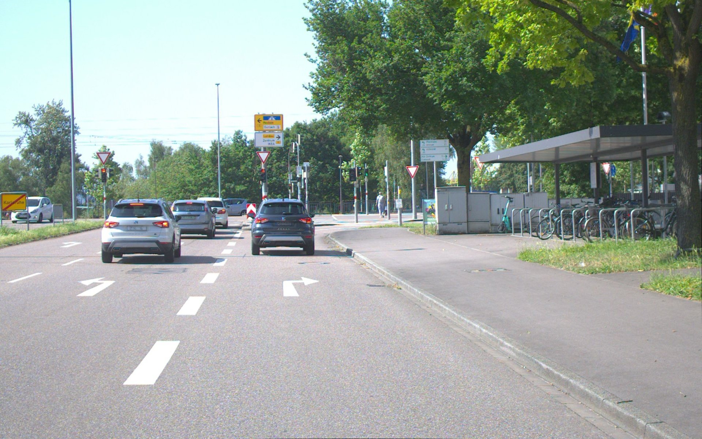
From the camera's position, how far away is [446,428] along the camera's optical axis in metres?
8.50

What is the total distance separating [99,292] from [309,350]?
8.17 meters

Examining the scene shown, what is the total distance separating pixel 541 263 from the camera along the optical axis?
2521cm

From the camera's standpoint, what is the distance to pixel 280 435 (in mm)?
8231

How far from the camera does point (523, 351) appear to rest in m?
12.0

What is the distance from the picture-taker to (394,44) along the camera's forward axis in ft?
144

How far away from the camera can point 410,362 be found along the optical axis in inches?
470

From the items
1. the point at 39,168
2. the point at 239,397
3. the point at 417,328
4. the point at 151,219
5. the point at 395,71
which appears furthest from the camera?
the point at 39,168

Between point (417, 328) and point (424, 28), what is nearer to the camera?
point (417, 328)

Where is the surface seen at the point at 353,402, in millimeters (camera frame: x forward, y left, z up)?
(9586, -33, -1423)

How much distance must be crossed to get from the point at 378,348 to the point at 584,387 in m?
3.72

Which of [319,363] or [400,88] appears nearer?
[319,363]

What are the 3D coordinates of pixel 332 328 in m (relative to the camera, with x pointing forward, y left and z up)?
(15.00, 0.19, -1.35)

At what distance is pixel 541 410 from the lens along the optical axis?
365 inches

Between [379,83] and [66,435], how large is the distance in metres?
37.0

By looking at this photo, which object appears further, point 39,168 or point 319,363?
point 39,168

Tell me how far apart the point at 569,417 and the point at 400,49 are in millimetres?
35430

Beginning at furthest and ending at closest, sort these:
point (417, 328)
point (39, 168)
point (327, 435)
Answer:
point (39, 168) → point (417, 328) → point (327, 435)

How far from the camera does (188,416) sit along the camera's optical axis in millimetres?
8932

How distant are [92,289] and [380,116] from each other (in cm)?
2568

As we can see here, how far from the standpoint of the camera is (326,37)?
166 ft

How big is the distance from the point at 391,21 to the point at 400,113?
3861mm

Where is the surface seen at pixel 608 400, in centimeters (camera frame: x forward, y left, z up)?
(905, -187, -133)
